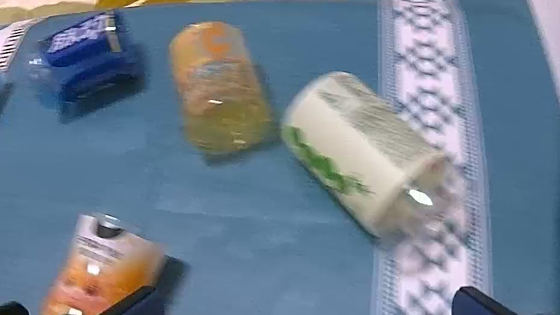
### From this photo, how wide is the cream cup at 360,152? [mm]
62 millimetres or so.

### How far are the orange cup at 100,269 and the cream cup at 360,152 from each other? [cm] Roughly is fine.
approx 16 centimetres

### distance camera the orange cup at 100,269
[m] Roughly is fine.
Maybe 0.23 metres.

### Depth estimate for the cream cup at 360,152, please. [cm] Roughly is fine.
Close to 25 centimetres.

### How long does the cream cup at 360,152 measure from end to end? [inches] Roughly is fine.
It measures roughly 4 inches.

